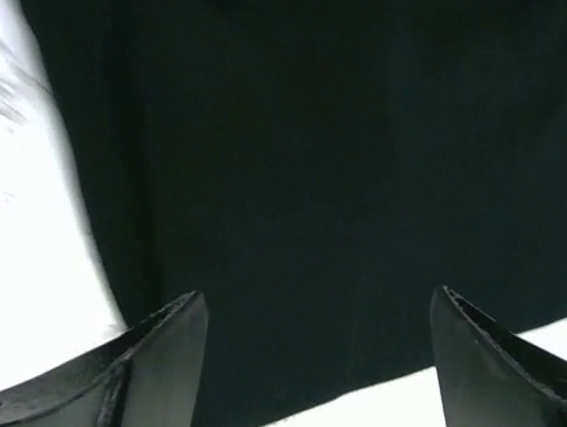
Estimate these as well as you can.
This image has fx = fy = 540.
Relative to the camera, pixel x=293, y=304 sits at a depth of 0.26 m.
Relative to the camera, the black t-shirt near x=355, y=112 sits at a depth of 0.25 m.
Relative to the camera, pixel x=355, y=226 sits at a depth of 0.26 m.
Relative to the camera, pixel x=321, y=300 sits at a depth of 0.26 m.
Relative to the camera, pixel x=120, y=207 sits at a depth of 0.23 m.
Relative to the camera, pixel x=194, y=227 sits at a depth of 0.24 m.
